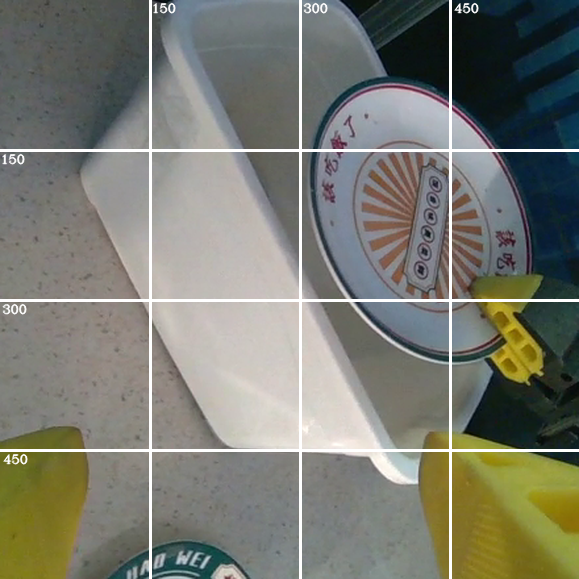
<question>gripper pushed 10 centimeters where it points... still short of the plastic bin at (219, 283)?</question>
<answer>Yes</answer>
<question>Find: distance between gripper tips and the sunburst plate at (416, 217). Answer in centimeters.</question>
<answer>25.6 centimeters away.</answer>
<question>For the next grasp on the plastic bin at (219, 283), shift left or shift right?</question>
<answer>Left, that's it.</answer>
